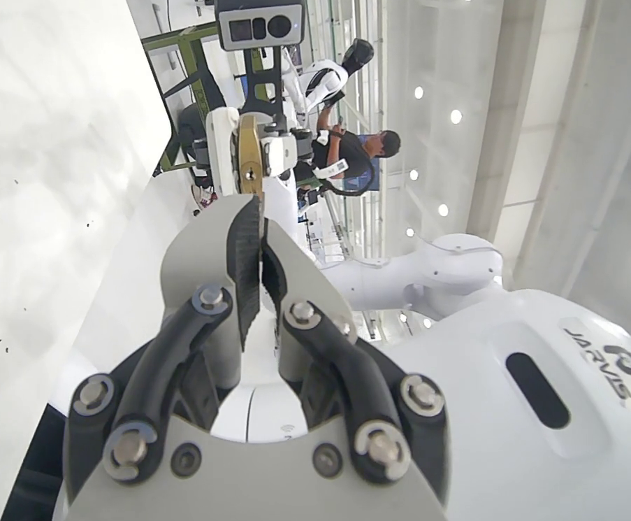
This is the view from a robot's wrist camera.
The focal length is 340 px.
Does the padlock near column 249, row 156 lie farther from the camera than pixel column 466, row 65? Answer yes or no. no
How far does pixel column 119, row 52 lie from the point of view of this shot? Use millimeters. Depth: 426 millimeters.
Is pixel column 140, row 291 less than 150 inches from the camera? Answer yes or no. yes
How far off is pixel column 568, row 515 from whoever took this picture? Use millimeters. 258 millimeters, roughly.
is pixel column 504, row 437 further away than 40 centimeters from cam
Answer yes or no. no
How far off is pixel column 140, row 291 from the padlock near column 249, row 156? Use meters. Looks like 1.713 meters.
